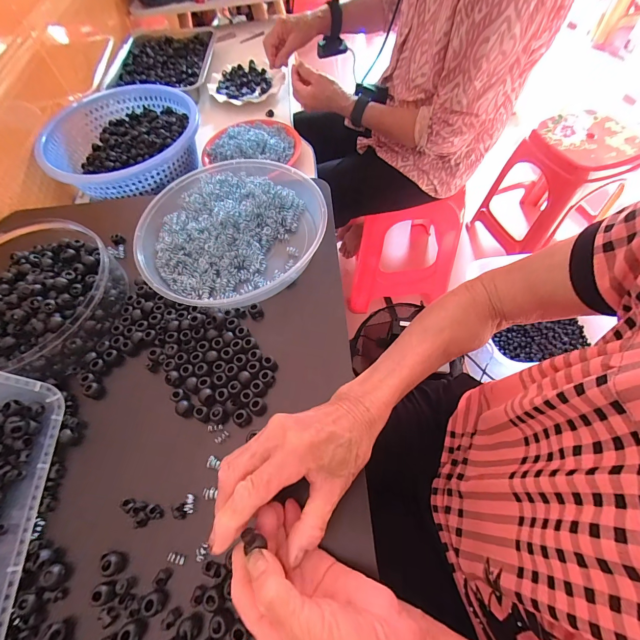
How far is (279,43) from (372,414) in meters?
0.903

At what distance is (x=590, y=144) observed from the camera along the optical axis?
95.8 cm

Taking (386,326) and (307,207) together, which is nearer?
(307,207)

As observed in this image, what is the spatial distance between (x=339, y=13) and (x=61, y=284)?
0.864 meters

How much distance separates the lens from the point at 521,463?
1.006ft

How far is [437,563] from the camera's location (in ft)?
1.371

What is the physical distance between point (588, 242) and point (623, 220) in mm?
38

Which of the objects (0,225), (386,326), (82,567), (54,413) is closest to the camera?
(82,567)

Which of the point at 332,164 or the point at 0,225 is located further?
the point at 332,164

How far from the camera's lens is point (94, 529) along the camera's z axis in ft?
0.969

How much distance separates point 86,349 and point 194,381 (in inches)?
5.27

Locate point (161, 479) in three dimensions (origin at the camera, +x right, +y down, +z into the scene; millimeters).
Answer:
(-148, 149, 308)

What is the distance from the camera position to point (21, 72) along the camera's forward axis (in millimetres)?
636

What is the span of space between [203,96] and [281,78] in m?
0.199

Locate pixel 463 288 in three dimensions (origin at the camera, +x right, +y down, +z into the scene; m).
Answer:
(0.162, -0.036, 0.373)

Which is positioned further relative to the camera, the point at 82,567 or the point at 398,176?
the point at 398,176

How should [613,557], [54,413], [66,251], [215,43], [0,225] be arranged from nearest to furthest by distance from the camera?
[613,557], [54,413], [66,251], [0,225], [215,43]

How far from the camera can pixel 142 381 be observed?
1.183ft

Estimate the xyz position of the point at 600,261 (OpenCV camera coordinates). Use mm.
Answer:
(216, -45, 254)

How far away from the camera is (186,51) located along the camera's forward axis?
941 mm

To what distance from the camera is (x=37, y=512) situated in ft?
0.939

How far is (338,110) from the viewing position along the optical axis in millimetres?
724

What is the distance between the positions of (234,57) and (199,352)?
921mm
